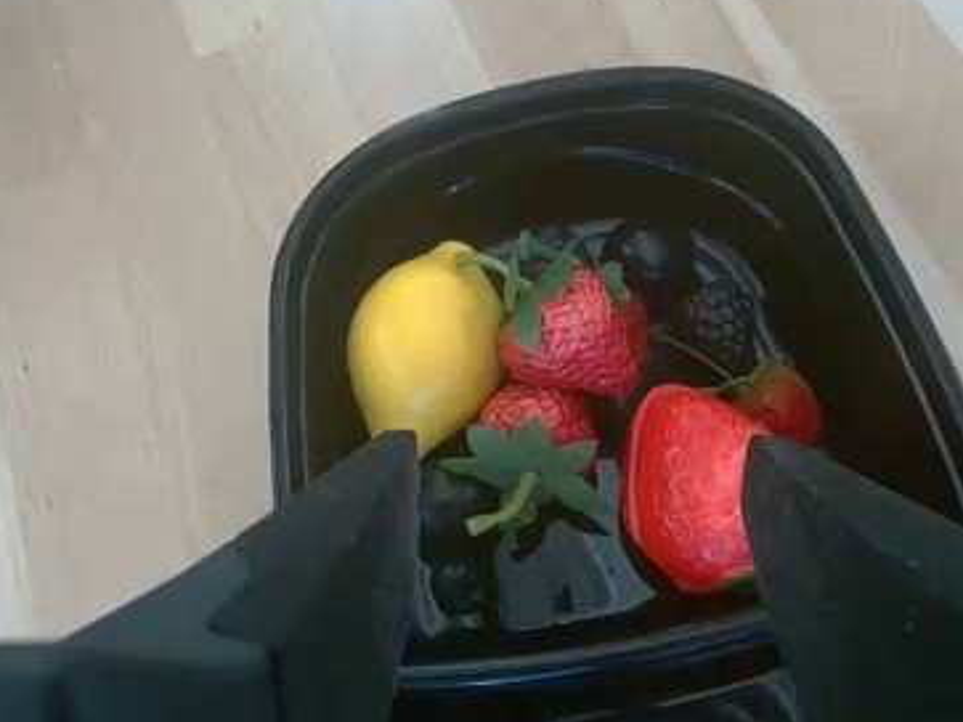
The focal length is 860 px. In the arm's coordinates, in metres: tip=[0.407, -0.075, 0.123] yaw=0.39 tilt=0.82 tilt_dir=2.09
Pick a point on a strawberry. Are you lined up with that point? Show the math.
Strawberry: at (691, 433)
Spot straight below the gripper: (600, 626)
Gap right in the picture ≈ 0.024 m
Gap up in the picture ≈ 0.042 m
Picture right, in the arm's axes = (cos(yaw), sin(yaw)) = (cos(0.39), sin(0.39)) = (0.925, 0.380)
Picture up, in the arm's axes = (-sin(yaw), cos(yaw)) = (-0.380, 0.925)
Move = gap right · picture right + gap up · picture up = 0.024 · (0.925, 0.380) + 0.042 · (-0.380, 0.925) = (0.006, 0.048) m
Target = tip + move = (0.407, -0.075) + (0.006, 0.048) = (0.413, -0.027) m
Length of the move = √(0.006² + 0.048²) = 0.048 m
Lined up (within 0.02 m)? 0.048 ≥ 0.02, so no
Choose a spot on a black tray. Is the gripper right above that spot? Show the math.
Black tray: at (608, 144)
Spot straight below the gripper: (600, 626)
Gap right in the picture ≈ 0.009 m
Gap up in the picture ≈ 0.130 m
Picture right, in the arm's axes = (cos(yaw), sin(yaw)) = (cos(0.39), sin(0.39)) = (0.925, 0.380)
Picture up, in the arm's axes = (-sin(yaw), cos(yaw)) = (-0.380, 0.925)
Move = gap right · picture right + gap up · picture up = 0.009 · (0.925, 0.380) + 0.130 · (-0.380, 0.925) = (-0.041, 0.124) m
Target = tip + move = (0.407, -0.075) + (-0.041, 0.124) = (0.366, 0.049) m
Length of the move = √((-0.041)² + 0.124²) = 0.131 m
Lined up (within 0.02 m)? 0.131 ≥ 0.02, so no
